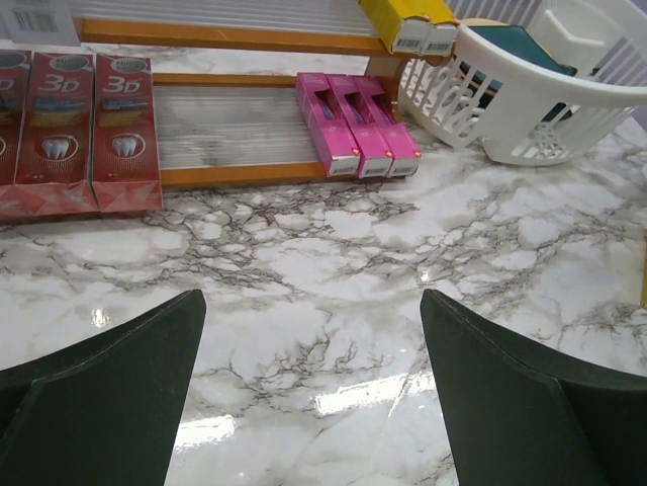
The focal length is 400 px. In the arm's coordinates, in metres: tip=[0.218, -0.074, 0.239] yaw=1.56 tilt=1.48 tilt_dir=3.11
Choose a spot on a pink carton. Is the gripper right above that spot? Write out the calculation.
Pink carton: pixel (334, 141)
Going straight down, the gripper lands at: (262, 419)
Offset right in the picture ≈ 0.052 m
Offset up in the picture ≈ 0.287 m
Picture right, in the arm's axes = (cos(yaw), sin(yaw)) = (cos(1.56), sin(1.56)) = (0.011, 1.000)
Picture up, in the arm's axes = (-sin(yaw), cos(yaw)) = (-1.000, 0.011)
Move = offset right * picture right + offset up * picture up = 0.052 * (0.011, 1.000) + 0.287 * (-1.000, 0.011) = (-0.286, 0.055) m
Goal = tip + move = (0.218, -0.074) + (-0.286, 0.055) = (-0.068, -0.019) m
Distance to move = sqrt((-0.286)^2 + 0.055^2) = 0.291 m
Lined up (within 0.02 m)? 0.291 >= 0.02, so no
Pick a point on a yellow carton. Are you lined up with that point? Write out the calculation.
Yellow carton: pixel (409, 25)
Going straight down, the gripper lands at: (262, 419)
Offset right in the picture ≈ 0.095 m
Offset up in the picture ≈ 0.307 m
Picture right, in the arm's axes = (cos(yaw), sin(yaw)) = (cos(1.56), sin(1.56)) = (0.011, 1.000)
Picture up, in the arm's axes = (-sin(yaw), cos(yaw)) = (-1.000, 0.011)
Move = offset right * picture right + offset up * picture up = 0.095 * (0.011, 1.000) + 0.307 * (-1.000, 0.011) = (-0.306, 0.098) m
Goal = tip + move = (0.218, -0.074) + (-0.306, 0.098) = (-0.088, 0.024) m
Distance to move = sqrt((-0.306)^2 + 0.098^2) = 0.321 m
Lined up (within 0.02 m)? 0.321 >= 0.02, so no
